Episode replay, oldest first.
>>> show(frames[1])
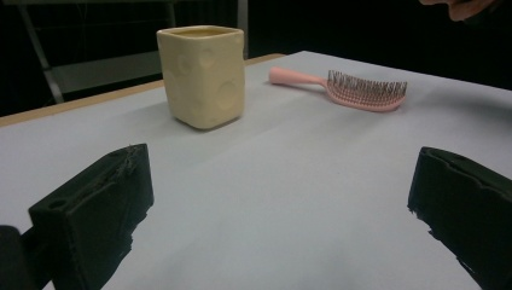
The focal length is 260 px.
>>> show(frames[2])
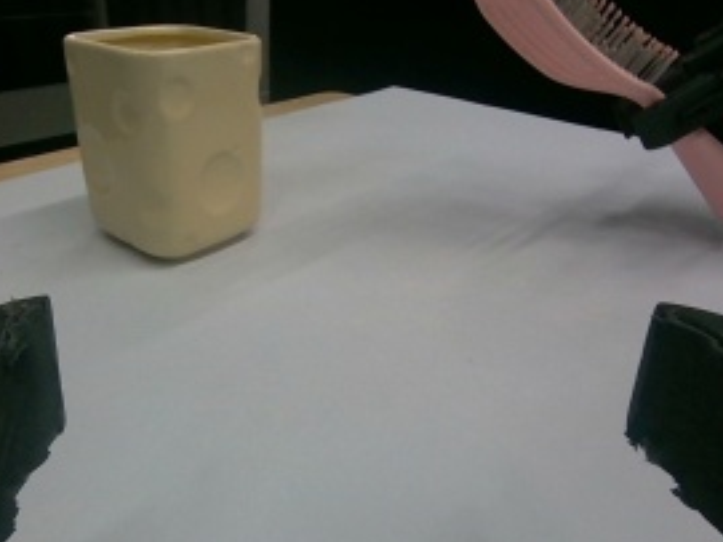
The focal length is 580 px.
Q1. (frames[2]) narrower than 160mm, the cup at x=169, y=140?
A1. yes

